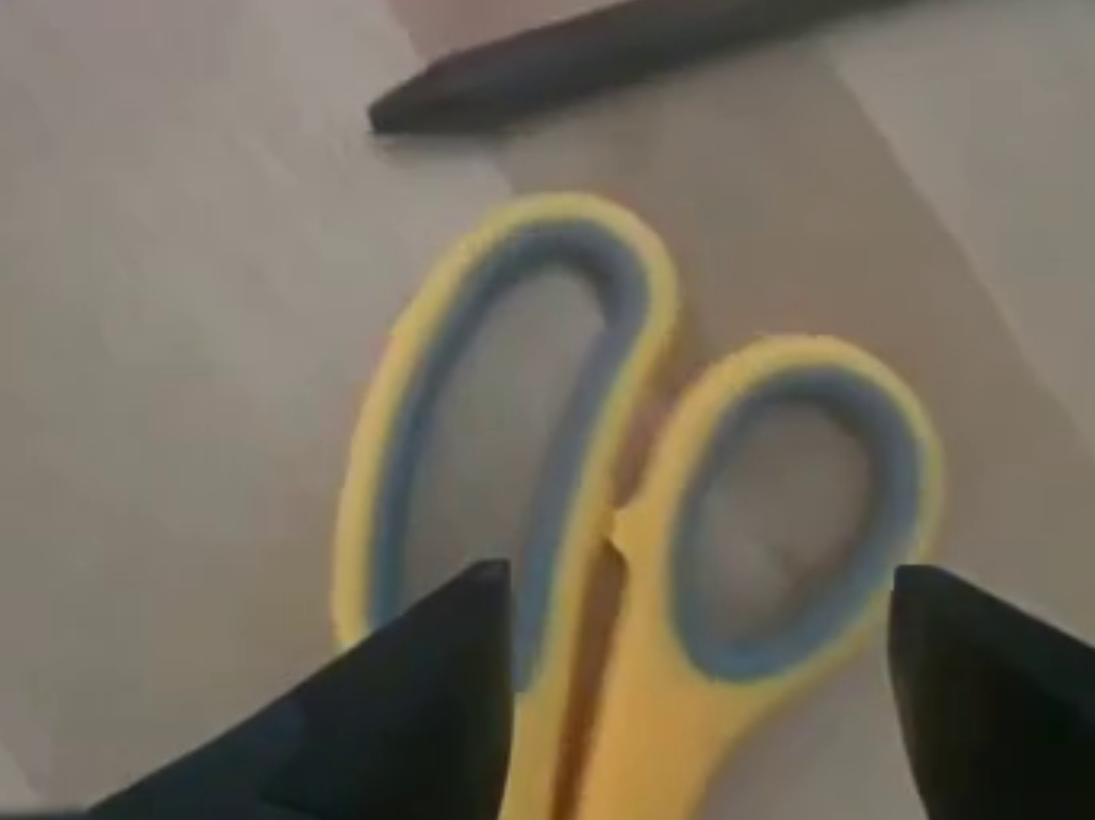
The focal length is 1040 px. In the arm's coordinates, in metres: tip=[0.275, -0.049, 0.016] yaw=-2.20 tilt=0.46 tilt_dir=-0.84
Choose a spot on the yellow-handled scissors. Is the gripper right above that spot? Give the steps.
Yellow-handled scissors: at (659, 719)
Where the gripper would land: (676, 610)
Offset right in the picture ~ -0.001 m
Offset up in the picture ~ -0.013 m
Picture right, in the arm's axes = (cos(yaw), sin(yaw)) = (cos(-2.20), sin(-2.20)) = (-0.589, -0.808)
Picture up, in the arm's axes = (-sin(yaw), cos(yaw)) = (0.808, -0.589)
Move = offset right * picture right + offset up * picture up = -0.001 * (-0.589, -0.808) + (-0.013) * (0.808, -0.589) = (-0.010, 0.008) m
Target = tip + move = (0.275, -0.049) + (-0.010, 0.008) = (0.265, -0.041) m
Length of the move = sqrt((-0.010)**2 + 0.008**2) = 0.013 m
Lined up (within 0.02 m)? 0.013 < 0.02, so yes
